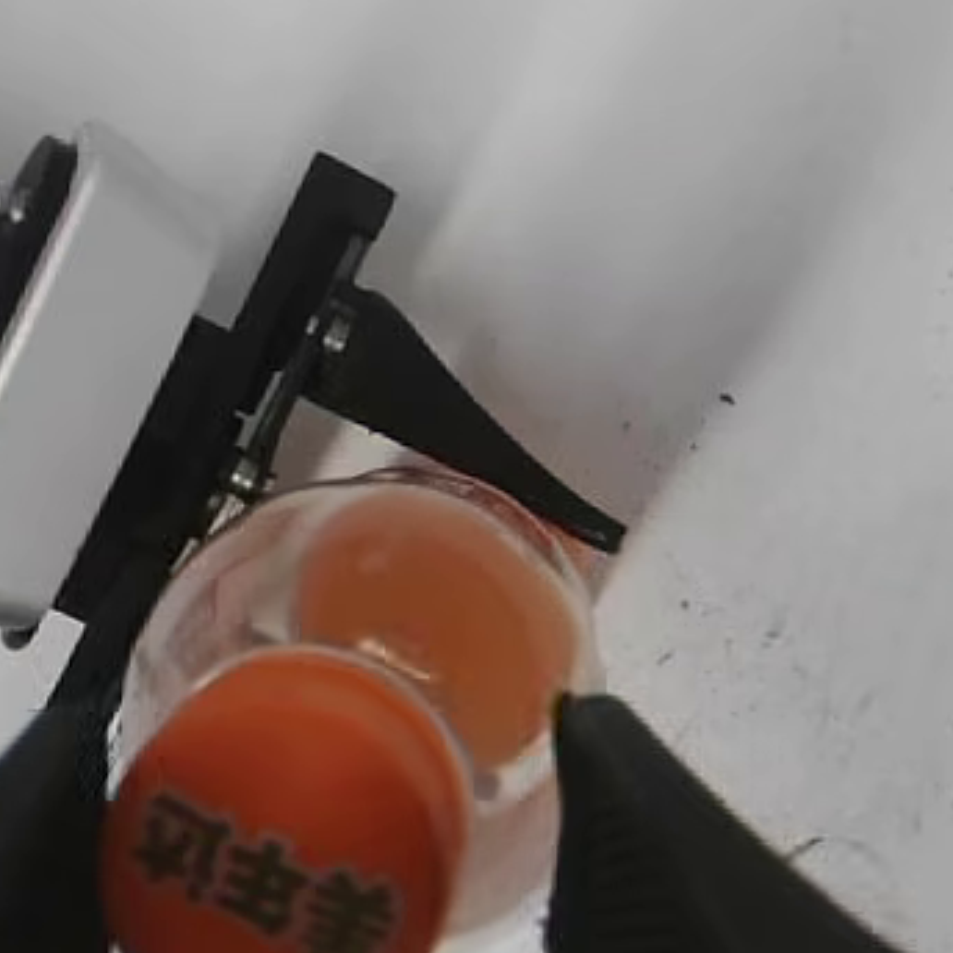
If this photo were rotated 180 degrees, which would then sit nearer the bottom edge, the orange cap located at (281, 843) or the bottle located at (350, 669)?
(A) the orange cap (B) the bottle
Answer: (B) the bottle
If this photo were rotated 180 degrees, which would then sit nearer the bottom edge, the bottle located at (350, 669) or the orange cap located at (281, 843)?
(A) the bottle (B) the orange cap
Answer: (A) the bottle
